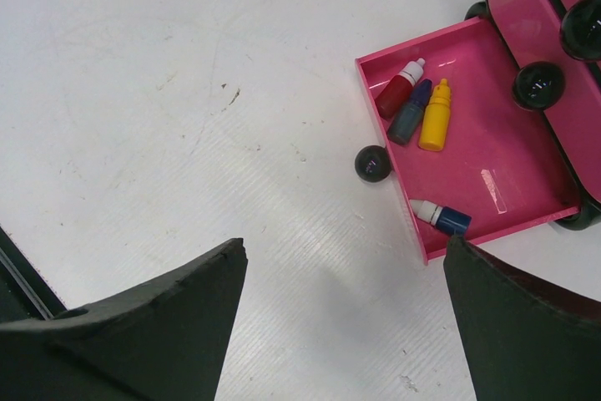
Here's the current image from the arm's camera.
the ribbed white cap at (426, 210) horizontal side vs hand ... right
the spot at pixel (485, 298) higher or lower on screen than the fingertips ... lower
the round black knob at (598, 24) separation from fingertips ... 152 mm
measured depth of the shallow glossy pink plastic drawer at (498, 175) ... 300 mm
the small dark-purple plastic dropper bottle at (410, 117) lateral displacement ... right 52 mm
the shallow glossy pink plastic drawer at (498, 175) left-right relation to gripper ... right
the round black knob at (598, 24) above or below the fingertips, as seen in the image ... above
